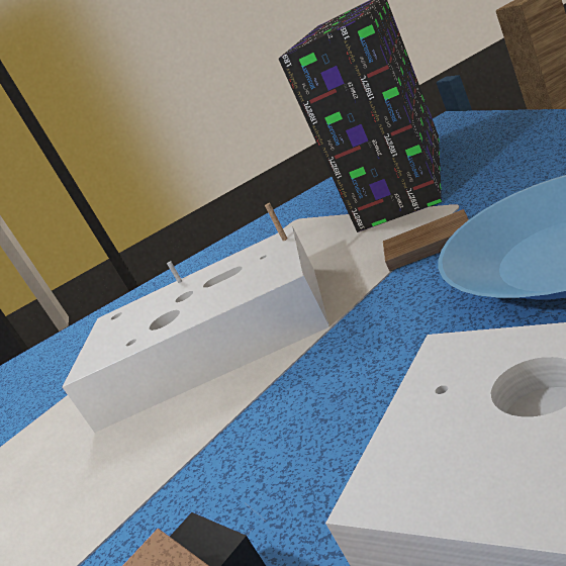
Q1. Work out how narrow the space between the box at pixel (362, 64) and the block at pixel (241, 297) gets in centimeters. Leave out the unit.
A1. 7

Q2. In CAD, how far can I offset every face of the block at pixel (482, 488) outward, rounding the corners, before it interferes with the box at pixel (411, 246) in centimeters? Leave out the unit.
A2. 22

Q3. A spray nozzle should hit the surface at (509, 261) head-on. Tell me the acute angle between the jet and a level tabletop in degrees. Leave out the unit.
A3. 90

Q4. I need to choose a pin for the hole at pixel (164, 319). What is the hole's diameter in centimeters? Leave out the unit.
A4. 3

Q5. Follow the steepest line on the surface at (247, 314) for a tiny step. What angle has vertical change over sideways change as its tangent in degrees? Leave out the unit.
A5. 90

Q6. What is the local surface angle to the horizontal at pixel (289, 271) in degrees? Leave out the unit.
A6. 0

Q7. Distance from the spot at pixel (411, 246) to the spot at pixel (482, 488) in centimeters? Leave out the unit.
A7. 34

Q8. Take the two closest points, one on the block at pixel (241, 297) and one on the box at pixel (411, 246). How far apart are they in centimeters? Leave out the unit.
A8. 6

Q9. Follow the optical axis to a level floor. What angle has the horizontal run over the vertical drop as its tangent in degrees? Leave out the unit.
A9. 69

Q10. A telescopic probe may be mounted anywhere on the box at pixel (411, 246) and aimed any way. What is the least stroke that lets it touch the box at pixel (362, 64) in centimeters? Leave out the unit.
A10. 6

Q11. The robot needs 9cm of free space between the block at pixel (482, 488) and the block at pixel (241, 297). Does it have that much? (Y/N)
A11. Y

